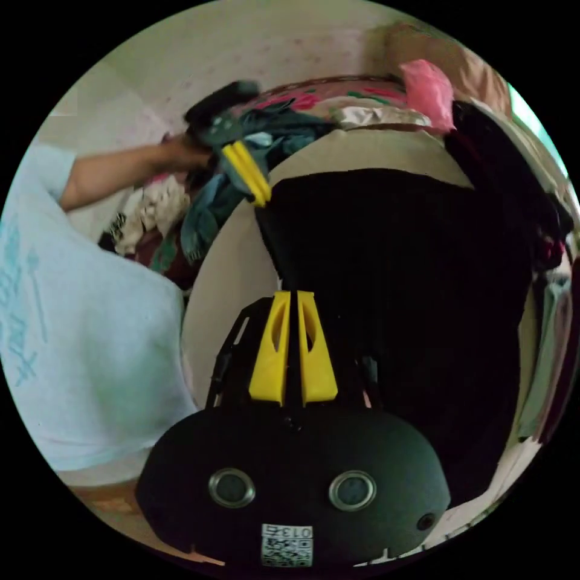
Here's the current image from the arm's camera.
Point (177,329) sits 32.7 cm from the camera.
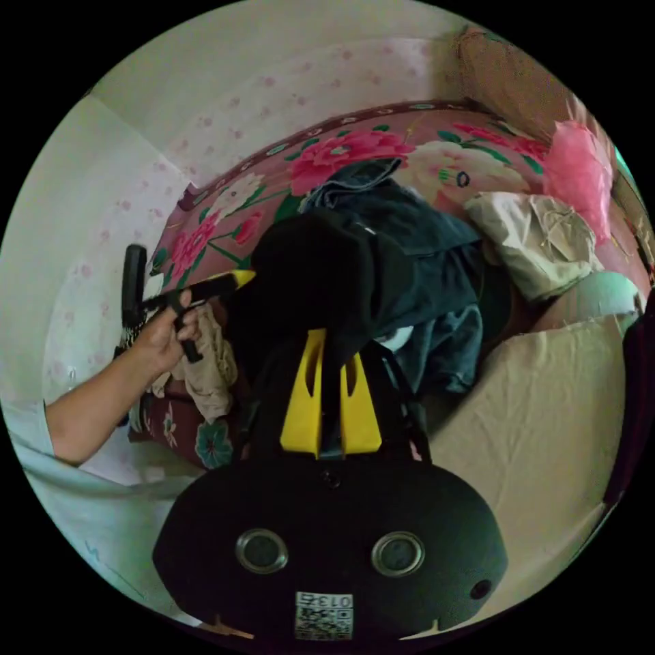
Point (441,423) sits 23.6 cm from the camera.
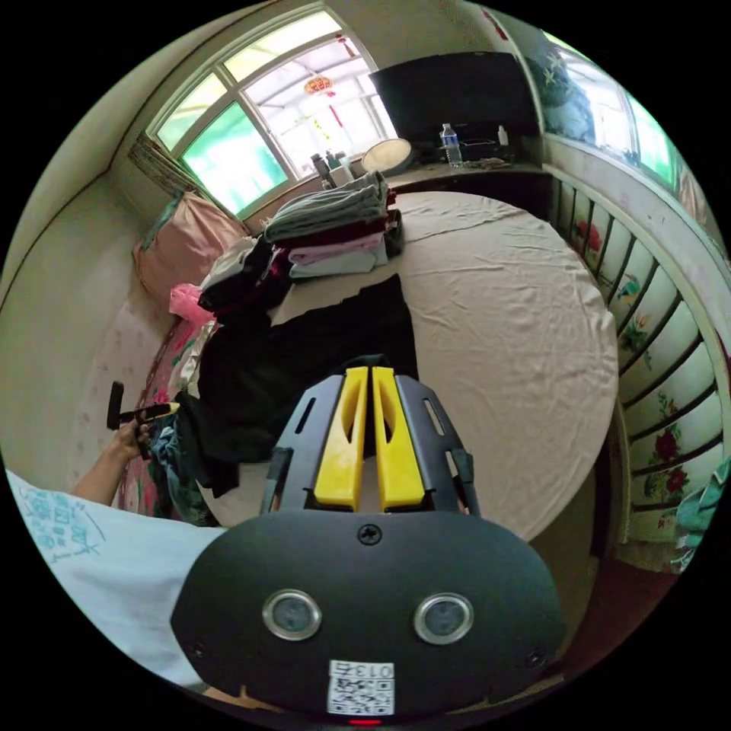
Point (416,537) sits 4.4 cm from the camera.
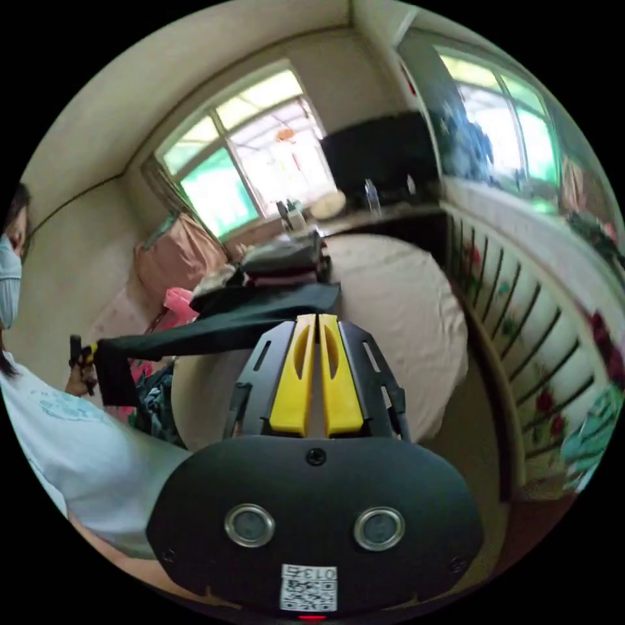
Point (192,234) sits 183.5 cm from the camera.
